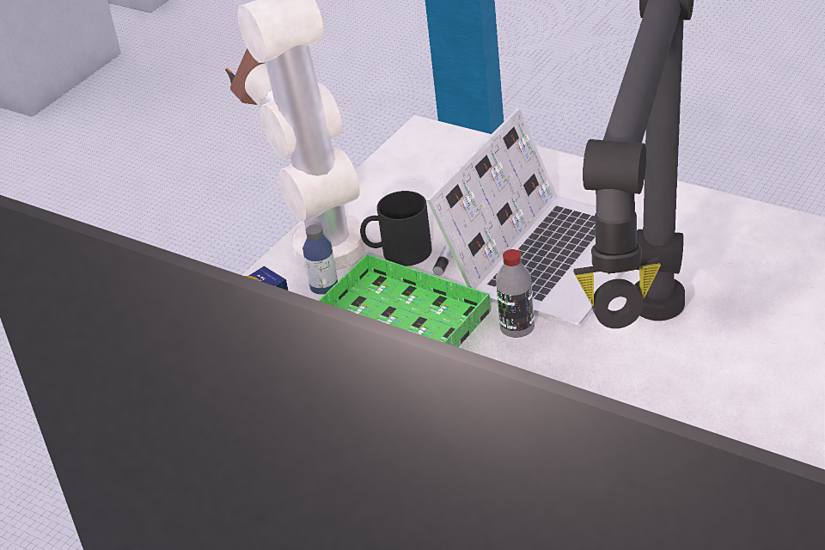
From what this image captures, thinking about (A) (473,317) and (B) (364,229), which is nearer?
(A) (473,317)

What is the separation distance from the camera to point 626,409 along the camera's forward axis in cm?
161.2

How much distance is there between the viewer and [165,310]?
198.5cm

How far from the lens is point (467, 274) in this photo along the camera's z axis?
102.64 inches

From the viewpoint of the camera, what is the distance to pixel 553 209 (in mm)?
2787

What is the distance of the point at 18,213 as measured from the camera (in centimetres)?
204.7

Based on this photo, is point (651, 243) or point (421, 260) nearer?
point (651, 243)

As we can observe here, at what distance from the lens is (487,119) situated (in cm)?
402.5

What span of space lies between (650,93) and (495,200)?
0.629m

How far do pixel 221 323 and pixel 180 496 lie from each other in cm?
45.0

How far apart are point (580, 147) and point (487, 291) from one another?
1.790 metres

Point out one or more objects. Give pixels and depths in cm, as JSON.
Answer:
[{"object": "bottle", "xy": [515, 296], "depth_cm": 247.1}, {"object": "laptop", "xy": [521, 218], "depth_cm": 273.1}]

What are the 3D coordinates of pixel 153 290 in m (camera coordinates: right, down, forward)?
(-0.348, 0.020, 1.972)

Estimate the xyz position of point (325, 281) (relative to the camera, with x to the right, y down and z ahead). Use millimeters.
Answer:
(-158, 12, 2659)

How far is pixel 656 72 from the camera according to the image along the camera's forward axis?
2.119 metres

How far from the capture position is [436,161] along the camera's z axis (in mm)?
2979

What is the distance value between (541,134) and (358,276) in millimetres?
1826

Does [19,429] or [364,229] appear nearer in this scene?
[364,229]
